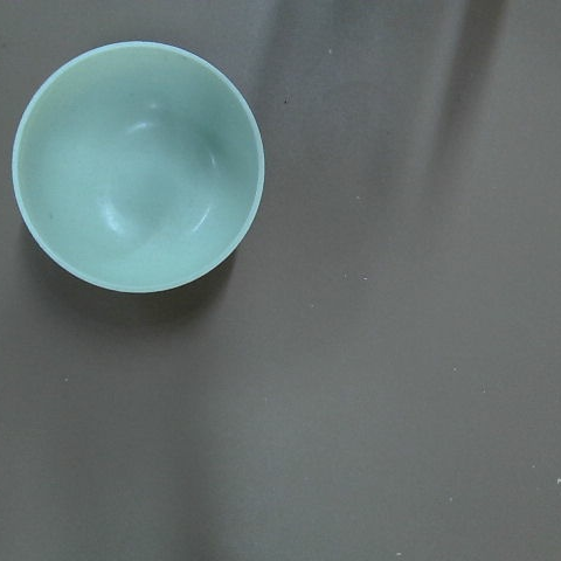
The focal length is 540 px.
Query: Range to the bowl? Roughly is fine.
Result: 0.34 metres
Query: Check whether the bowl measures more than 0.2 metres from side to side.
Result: no
